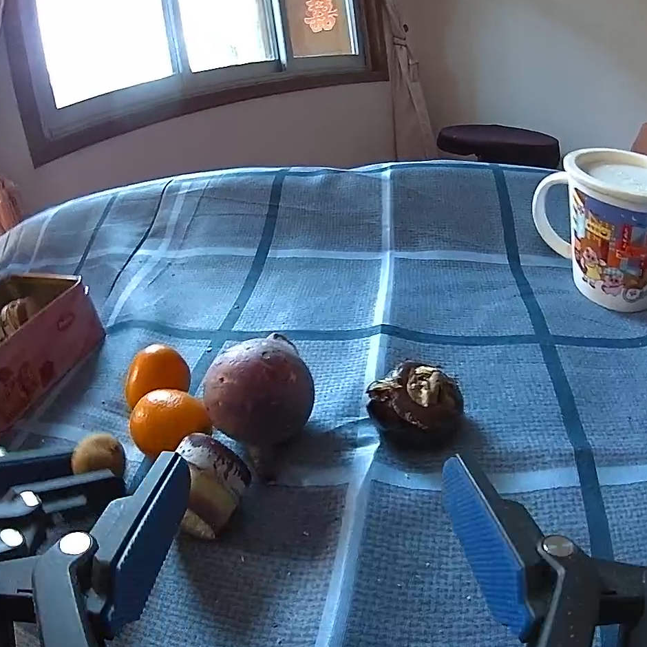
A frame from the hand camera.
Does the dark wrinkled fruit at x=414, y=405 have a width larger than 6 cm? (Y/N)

N.

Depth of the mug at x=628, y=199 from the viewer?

19.1 cm.

